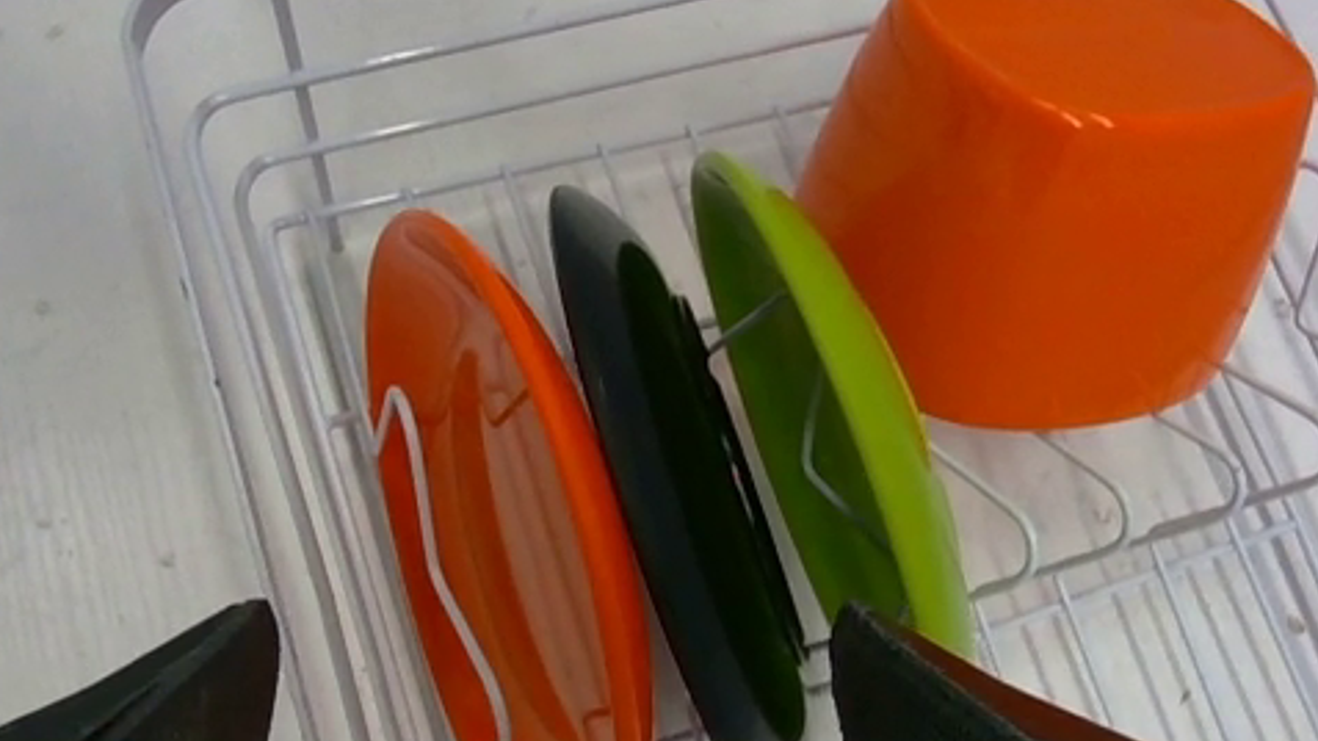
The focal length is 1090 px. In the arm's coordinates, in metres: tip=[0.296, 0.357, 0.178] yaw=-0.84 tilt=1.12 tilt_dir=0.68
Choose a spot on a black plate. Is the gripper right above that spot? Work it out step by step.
Black plate: pixel (683, 485)
Spot straight below the gripper: (481, 671)
Gap right in the image ≈ 0.028 m
Gap up in the image ≈ 0.024 m
Image right, in the arm's axes = (cos(yaw), sin(yaw)) = (cos(-0.84), sin(-0.84)) = (0.667, -0.745)
Image up, in the arm's axes = (-sin(yaw), cos(yaw)) = (0.745, 0.667)
Move = gap right × image right + gap up × image up = 0.028 × (0.667, -0.745) + 0.024 × (0.745, 0.667) = (0.037, -0.005) m
Target = tip + move = (0.296, 0.357) + (0.037, -0.005) = (0.333, 0.352) m
Distance to move = √(0.037² + (-0.005)²) = 0.037 m
Lined up (within 0.02 m)? 0.037 ≥ 0.02, so no
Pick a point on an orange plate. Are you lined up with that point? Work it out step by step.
Orange plate: pixel (529, 532)
Spot straight below the gripper: (481, 671)
Gap right in the image ≈ 0.002 m
Gap up in the image ≈ 0.017 m
Image right, in the arm's axes = (cos(yaw), sin(yaw)) = (cos(-0.84), sin(-0.84)) = (0.667, -0.745)
Image up, in the arm's axes = (-sin(yaw), cos(yaw)) = (0.745, 0.667)
Move = gap right × image right + gap up × image up = 0.002 × (0.667, -0.745) + 0.017 × (0.745, 0.667) = (0.014, 0.010) m
Target = tip + move = (0.296, 0.357) + (0.014, 0.010) = (0.310, 0.367) m
Distance to move = √(0.014² + 0.010²) = 0.017 m
Lined up (within 0.02 m)? 0.017 < 0.02, so yes
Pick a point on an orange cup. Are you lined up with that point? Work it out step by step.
Orange cup: pixel (1051, 167)
Spot straight below the gripper: (481, 671)
Gap right in the image ≈ 0.109 m
Gap up in the image ≈ 0.096 m
Image right, in the arm's axes = (cos(yaw), sin(yaw)) = (cos(-0.84), sin(-0.84)) = (0.667, -0.745)
Image up, in the arm's axes = (-sin(yaw), cos(yaw)) = (0.745, 0.667)
Move = gap right × image right + gap up × image up = 0.109 × (0.667, -0.745) + 0.096 × (0.745, 0.667) = (0.144, -0.017) m
Target = tip + move = (0.296, 0.357) + (0.144, -0.017) = (0.440, 0.340) m
Distance to move = √(0.144² + (-0.017)²) = 0.145 m
Lined up (within 0.02 m)? 0.145 ≥ 0.02, so no
